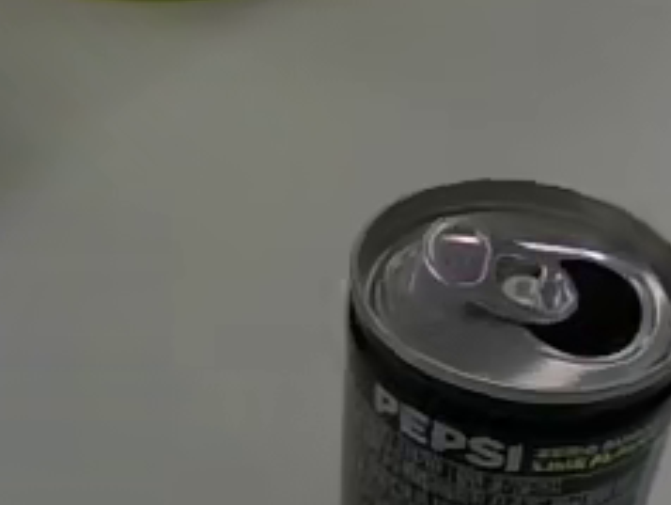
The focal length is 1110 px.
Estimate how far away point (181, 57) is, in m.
0.42
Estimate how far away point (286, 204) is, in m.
0.36
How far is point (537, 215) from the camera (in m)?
0.18
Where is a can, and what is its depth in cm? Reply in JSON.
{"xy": [511, 404], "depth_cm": 14.8}
